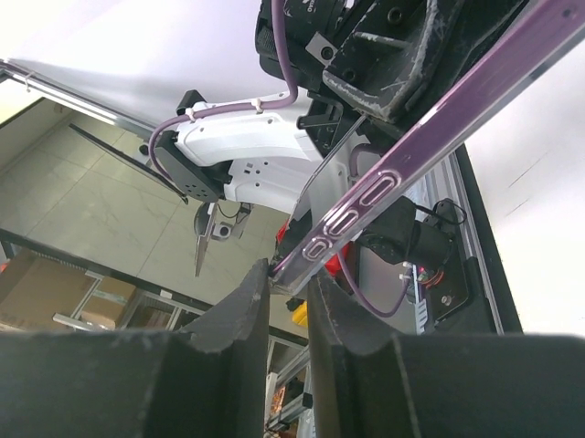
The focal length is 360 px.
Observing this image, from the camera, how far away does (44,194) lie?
2.740 metres

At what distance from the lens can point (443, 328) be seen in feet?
1.520

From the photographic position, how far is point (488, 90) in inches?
2.87

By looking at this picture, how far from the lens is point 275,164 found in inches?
18.43

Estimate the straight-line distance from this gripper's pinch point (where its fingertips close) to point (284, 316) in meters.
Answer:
2.776

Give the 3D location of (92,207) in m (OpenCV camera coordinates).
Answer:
(-1.586, -0.126, 2.800)

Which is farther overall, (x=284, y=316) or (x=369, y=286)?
(x=284, y=316)

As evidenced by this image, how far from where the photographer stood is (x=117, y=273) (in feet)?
8.477

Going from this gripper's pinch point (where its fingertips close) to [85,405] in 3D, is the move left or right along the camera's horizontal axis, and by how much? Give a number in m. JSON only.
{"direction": "left", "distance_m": 0.016}

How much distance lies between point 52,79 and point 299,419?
96.1 cm

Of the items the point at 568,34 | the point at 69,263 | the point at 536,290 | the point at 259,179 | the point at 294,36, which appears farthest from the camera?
the point at 69,263

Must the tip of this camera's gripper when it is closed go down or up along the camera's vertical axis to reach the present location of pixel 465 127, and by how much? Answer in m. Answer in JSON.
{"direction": "up", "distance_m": 0.039}

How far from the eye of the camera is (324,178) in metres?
0.164

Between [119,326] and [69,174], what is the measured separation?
1.372 meters

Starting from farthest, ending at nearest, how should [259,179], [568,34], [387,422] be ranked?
[259,179] → [568,34] → [387,422]

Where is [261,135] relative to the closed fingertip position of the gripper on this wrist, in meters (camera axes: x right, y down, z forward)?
(-0.029, -0.101, 0.189)

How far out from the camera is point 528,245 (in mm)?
392

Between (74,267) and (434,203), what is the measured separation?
8.653ft

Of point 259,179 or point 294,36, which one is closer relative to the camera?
point 294,36

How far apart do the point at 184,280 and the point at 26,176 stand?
1510 millimetres

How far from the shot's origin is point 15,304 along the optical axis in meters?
2.272

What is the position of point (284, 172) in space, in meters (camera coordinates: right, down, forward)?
(-0.011, -0.068, 0.469)

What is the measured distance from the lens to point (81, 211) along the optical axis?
2.753 metres

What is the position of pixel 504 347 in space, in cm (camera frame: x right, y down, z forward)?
(2.0, 1.2, 3.3)

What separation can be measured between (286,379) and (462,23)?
39.88 inches

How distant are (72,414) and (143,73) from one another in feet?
2.786

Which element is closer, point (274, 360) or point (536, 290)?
point (536, 290)
